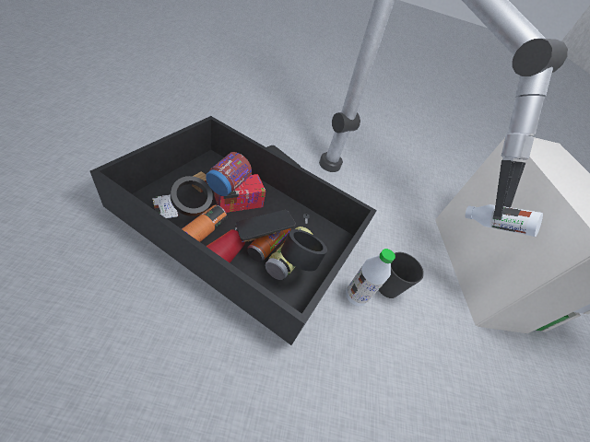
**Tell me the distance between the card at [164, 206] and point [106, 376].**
16.7 inches

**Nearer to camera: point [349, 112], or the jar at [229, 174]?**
The jar at [229, 174]

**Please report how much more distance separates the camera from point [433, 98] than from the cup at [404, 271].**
40.4 inches

